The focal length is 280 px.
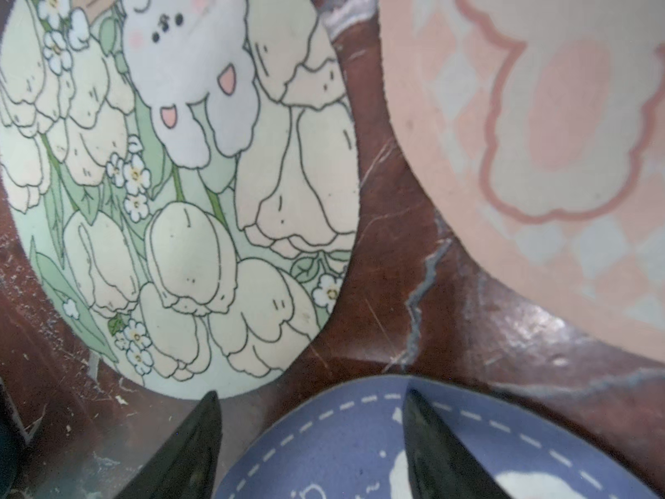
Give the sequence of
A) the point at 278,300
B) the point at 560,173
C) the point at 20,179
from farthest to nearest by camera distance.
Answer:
the point at 20,179
the point at 278,300
the point at 560,173

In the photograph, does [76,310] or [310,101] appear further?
[76,310]

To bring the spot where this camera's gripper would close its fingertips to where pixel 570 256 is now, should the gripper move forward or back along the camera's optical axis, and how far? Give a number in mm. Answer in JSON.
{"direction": "back", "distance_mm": 18}

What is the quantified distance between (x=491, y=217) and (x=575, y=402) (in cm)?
5.6

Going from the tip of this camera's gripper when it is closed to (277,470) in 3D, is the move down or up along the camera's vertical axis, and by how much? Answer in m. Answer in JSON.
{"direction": "down", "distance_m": 0.031}

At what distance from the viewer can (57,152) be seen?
11.6 centimetres

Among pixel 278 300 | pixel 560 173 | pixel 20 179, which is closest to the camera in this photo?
pixel 560 173

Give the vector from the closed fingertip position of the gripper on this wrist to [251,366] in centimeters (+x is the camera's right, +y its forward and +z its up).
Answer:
(-2.6, 1.8, 0.4)

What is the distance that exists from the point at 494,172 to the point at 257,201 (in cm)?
7.1

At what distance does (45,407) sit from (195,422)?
0.188 m

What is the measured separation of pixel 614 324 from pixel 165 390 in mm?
169

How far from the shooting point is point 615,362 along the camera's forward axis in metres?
0.083

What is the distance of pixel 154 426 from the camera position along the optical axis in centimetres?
14.3

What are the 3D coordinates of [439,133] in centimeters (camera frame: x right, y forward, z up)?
(2.8, 7.9, 3.0)

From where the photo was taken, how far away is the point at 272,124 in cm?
8.9

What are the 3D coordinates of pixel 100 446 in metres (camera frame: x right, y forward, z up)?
(-0.144, 0.162, -0.113)

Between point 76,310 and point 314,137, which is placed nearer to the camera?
point 314,137

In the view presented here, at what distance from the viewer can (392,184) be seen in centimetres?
8.6

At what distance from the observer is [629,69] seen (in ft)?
0.219

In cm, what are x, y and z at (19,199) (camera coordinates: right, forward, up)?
(-16.2, 13.0, 2.4)

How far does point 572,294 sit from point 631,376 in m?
0.026

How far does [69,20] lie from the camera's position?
10.0cm

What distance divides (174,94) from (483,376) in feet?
0.447

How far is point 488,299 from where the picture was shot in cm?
8.7

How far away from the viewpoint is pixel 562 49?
6.9cm

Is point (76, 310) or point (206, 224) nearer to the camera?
point (206, 224)

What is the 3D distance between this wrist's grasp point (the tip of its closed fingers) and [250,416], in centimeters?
4.4
